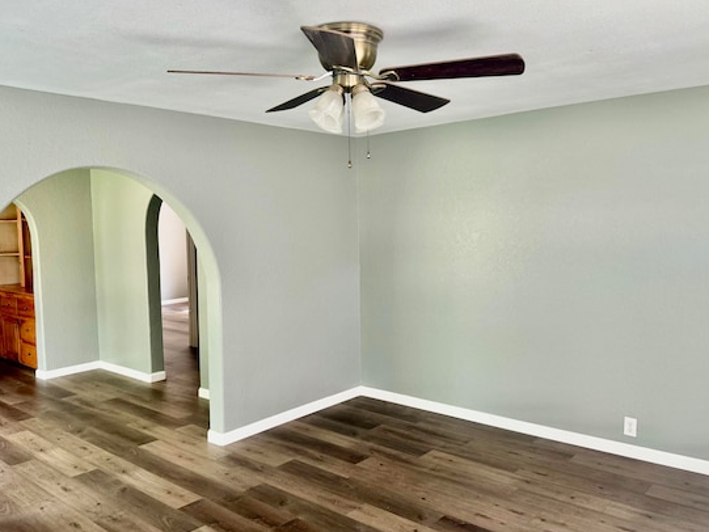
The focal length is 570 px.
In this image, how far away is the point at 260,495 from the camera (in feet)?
11.2

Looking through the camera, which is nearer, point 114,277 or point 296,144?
point 296,144

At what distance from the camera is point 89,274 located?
6.28m

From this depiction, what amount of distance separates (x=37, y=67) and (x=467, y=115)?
276 centimetres

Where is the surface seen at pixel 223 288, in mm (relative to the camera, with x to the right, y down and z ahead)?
(-941, 164, 4115)

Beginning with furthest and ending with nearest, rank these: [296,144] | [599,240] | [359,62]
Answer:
[296,144]
[599,240]
[359,62]

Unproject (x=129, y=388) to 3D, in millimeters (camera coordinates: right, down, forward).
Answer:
(-2182, 1186, 5593)

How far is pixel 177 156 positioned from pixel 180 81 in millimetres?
849

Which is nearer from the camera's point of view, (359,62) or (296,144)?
(359,62)

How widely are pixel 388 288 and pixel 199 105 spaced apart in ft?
7.30

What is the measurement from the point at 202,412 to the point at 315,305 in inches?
51.8

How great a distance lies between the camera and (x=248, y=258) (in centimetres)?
427

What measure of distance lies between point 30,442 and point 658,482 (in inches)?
169

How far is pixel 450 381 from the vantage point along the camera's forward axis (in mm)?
4638

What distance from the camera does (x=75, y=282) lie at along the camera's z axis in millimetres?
6154

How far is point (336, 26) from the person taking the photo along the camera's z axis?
218cm

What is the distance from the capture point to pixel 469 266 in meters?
4.44

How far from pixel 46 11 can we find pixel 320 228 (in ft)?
9.71

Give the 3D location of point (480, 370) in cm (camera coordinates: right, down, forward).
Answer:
(99, 82, 444)

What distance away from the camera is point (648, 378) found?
12.0 feet

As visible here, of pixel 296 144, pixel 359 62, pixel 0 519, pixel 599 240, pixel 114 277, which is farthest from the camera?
pixel 114 277

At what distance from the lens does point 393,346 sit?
4998 millimetres
